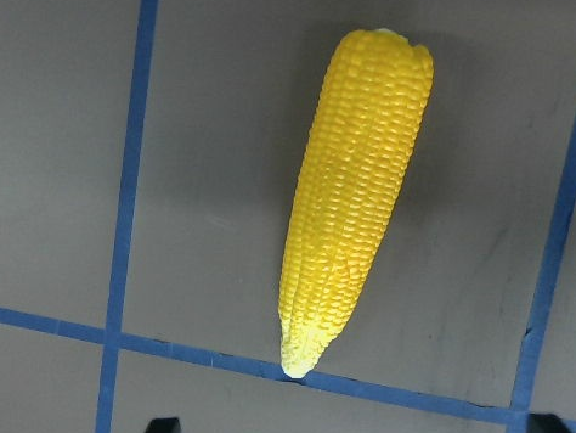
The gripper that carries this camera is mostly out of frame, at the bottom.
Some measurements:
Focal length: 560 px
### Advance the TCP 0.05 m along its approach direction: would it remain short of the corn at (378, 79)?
Yes

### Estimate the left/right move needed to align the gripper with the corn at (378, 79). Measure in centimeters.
Right: 2.1 cm

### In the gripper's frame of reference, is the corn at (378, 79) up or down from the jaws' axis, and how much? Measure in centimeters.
Up: 11.3 cm

